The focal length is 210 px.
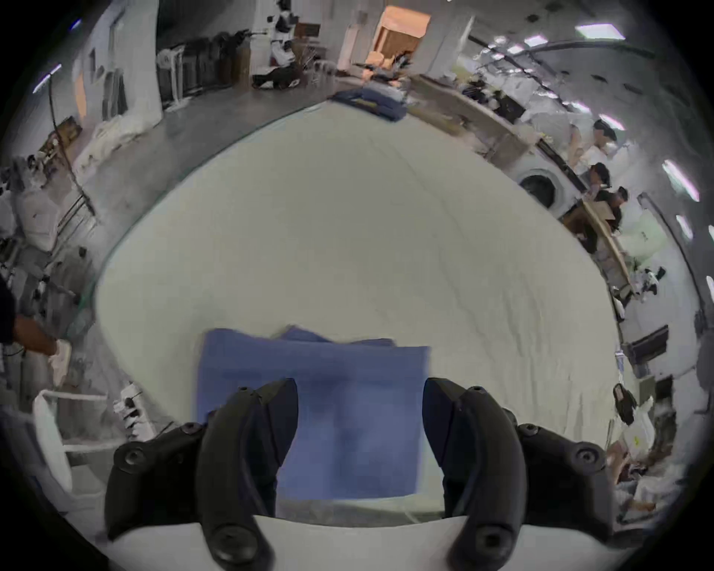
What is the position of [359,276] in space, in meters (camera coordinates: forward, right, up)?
(0.266, 0.002, 0.013)

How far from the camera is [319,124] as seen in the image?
43.8 cm

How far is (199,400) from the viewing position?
0.495ft

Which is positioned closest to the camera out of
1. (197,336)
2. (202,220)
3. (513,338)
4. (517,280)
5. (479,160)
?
(197,336)

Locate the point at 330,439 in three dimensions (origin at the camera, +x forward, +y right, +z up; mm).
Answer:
(171, -26, -150)

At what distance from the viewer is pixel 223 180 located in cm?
28.1

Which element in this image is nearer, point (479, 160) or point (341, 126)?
point (341, 126)

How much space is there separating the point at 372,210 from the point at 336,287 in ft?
0.504

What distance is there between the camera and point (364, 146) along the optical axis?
0.427m

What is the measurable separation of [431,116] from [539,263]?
1.562 metres

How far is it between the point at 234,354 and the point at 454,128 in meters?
1.999

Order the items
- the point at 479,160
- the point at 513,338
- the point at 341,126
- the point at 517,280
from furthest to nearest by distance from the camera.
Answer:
the point at 479,160 → the point at 341,126 → the point at 517,280 → the point at 513,338

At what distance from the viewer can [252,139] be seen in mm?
350

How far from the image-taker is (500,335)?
29.1 cm

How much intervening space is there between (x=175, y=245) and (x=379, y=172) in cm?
38.0

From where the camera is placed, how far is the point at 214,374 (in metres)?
0.166

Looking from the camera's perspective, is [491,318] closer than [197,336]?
No

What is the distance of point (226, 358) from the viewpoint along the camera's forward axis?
0.574 ft

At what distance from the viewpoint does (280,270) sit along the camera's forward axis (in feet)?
0.789

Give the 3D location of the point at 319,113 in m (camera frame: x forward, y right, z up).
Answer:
(0.475, -0.109, 0.500)

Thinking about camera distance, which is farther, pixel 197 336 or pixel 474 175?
pixel 474 175

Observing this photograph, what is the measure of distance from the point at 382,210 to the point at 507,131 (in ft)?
4.531

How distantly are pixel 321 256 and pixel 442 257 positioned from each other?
0.193m
